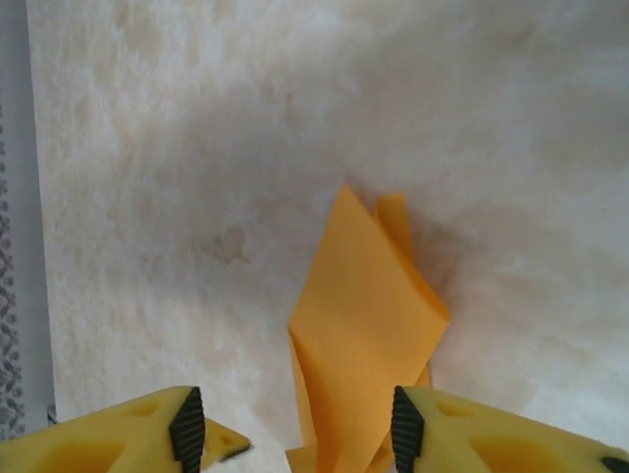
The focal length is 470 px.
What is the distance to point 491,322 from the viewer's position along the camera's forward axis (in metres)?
0.197

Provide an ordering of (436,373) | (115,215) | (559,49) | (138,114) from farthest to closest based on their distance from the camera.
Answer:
1. (115,215)
2. (138,114)
3. (436,373)
4. (559,49)

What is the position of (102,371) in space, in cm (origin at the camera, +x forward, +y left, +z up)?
(54.3, 25.1, -16.0)

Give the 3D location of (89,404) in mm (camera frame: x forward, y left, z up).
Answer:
(588, 290, -217)

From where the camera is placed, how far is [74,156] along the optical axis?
0.566 metres

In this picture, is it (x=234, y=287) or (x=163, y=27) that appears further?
(x=163, y=27)

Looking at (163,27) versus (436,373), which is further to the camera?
(163,27)

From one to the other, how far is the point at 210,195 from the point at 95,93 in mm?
257

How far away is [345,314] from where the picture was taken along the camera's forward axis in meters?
0.239

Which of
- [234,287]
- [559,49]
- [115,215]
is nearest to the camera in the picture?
[559,49]

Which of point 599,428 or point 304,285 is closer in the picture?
point 599,428

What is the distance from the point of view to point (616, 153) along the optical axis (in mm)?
161

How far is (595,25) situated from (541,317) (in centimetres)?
10.6

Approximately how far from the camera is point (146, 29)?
40.2 centimetres

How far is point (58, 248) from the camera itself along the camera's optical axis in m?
0.640

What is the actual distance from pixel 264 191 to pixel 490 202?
0.150 metres

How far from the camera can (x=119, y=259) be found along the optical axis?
1.587 ft

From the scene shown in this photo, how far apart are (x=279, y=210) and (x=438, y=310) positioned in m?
0.129

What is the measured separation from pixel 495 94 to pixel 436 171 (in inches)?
1.57

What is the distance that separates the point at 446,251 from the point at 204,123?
21.5 centimetres

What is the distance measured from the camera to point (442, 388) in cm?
21.6

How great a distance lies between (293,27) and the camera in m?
0.269

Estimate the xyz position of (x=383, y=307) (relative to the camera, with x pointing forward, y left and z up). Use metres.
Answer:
(0.217, -0.032, -0.032)
